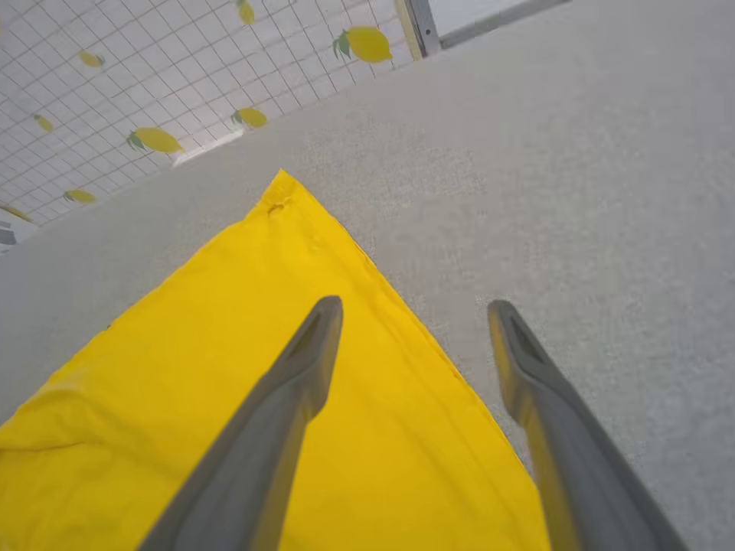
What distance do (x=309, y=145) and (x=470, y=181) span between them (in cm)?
18.0

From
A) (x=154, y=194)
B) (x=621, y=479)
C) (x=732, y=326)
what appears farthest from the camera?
(x=154, y=194)

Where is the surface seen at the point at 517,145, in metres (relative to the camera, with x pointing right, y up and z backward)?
(0.106, 0.093, -0.257)

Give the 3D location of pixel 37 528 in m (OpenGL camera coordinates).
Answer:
(-0.220, -0.169, -0.256)

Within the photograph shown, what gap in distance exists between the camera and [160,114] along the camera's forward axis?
0.92 metres

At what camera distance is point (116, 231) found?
17.16 inches

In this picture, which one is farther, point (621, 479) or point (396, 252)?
point (396, 252)

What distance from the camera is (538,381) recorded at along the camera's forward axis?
7.7 cm

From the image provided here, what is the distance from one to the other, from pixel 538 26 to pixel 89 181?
3.863 feet

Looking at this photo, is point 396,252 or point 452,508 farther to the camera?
point 396,252

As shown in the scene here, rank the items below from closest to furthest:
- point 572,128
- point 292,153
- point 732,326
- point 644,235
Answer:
point 732,326
point 644,235
point 572,128
point 292,153

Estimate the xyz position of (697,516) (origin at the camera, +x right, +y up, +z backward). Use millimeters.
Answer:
(131, -97, -134)

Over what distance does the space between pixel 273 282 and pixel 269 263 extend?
0.059ft

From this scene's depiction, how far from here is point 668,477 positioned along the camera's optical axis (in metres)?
0.14

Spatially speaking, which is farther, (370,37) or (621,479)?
(370,37)

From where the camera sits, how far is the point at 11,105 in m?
0.88

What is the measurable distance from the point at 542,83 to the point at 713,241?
175 mm

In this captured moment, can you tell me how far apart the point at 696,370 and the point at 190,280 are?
31.8cm

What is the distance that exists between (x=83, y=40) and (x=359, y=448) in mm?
995

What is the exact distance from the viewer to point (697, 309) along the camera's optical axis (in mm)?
165

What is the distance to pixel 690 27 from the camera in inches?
10.04

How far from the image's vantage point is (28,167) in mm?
1016

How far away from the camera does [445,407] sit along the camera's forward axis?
0.20 metres
